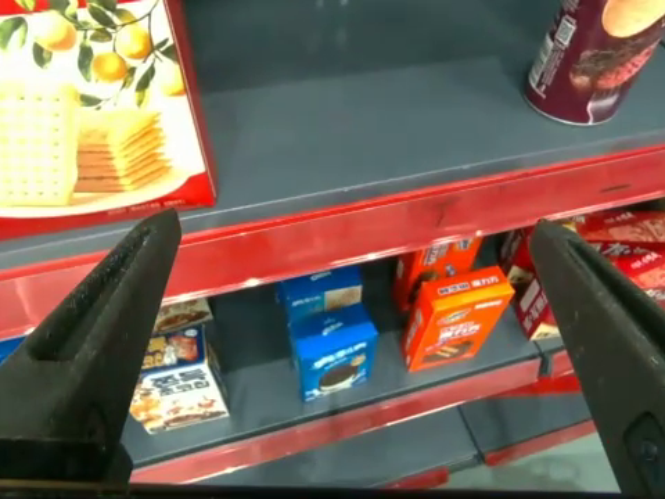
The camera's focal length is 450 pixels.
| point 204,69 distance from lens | 36.2 centimetres. |
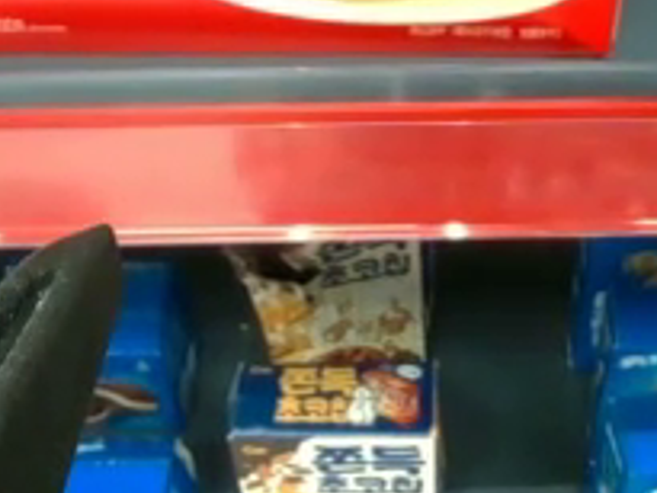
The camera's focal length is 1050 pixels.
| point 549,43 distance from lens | 31.3 centimetres. |
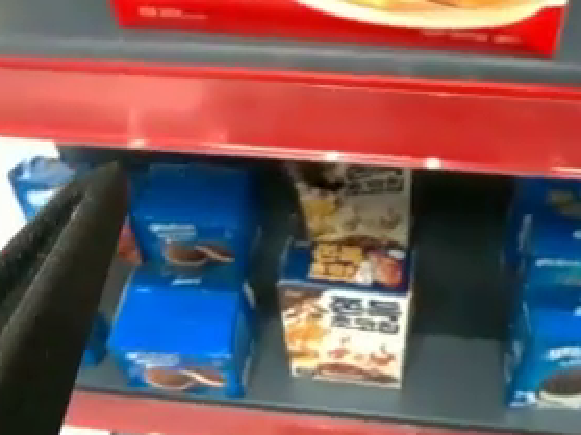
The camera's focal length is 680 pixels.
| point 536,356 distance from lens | 54.5 centimetres. |
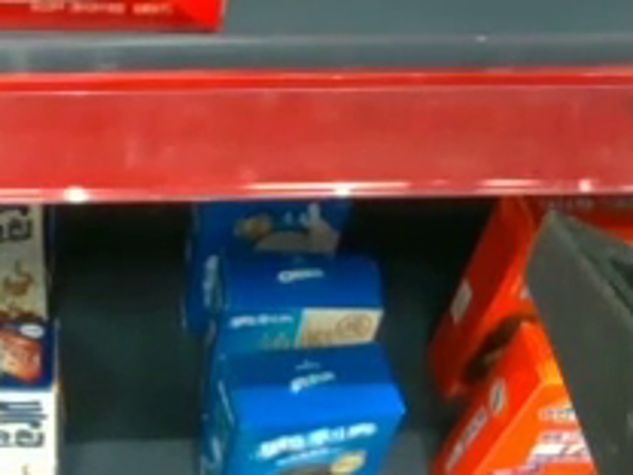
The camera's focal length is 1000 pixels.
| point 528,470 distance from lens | 64.9 centimetres. |
